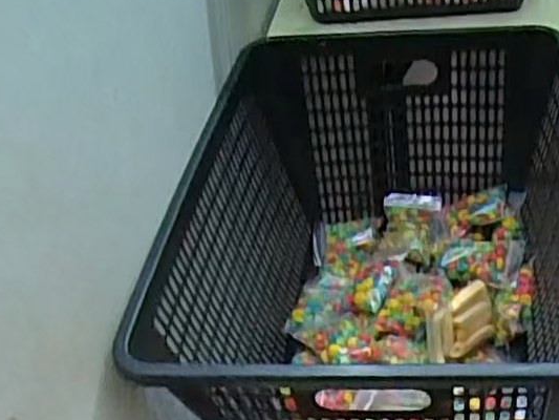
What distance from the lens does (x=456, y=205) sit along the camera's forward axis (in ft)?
3.25

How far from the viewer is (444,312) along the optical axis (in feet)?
2.62

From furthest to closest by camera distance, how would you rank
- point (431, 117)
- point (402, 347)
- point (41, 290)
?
point (431, 117) > point (402, 347) > point (41, 290)

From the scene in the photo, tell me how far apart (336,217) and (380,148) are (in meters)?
0.13

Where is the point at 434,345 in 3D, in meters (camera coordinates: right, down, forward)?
(0.189, 0.164, 0.811)

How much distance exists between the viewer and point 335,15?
0.97 m

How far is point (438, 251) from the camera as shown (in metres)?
0.96

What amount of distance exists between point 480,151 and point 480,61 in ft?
0.47

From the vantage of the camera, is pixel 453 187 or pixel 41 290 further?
pixel 453 187

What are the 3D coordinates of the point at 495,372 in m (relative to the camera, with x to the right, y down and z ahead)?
(0.161, 0.120, 0.490)

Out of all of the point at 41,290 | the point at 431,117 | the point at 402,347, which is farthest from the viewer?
the point at 431,117

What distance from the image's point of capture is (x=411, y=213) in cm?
101.3

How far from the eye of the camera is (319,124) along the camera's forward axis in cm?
100.7

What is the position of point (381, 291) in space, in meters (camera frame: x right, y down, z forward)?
(0.138, 0.108, 0.904)

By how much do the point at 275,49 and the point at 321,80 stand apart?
7.9cm

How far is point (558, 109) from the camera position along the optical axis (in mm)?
787

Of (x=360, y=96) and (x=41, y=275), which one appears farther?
(x=360, y=96)

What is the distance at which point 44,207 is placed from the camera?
1.838ft

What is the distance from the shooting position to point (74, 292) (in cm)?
58.8

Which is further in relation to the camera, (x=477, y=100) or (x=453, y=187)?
(x=453, y=187)

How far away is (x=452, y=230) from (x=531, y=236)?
0.371ft

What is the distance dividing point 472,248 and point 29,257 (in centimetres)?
58.4

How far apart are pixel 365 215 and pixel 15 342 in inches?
25.80
